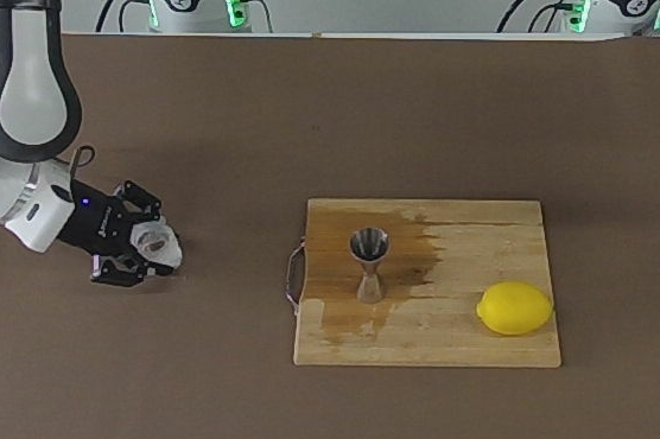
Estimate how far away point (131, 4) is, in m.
1.414
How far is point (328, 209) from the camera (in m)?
1.017
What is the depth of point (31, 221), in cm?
81.0
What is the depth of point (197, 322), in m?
0.937
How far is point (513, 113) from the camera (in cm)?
115.2
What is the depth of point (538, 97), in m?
1.172
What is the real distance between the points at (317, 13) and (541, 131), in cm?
107.8
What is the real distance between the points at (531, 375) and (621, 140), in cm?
41.3
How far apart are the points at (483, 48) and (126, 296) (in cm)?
68.9
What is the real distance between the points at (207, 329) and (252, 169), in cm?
25.3
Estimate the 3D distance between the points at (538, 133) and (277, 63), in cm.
44.2
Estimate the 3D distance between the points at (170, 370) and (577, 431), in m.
0.497
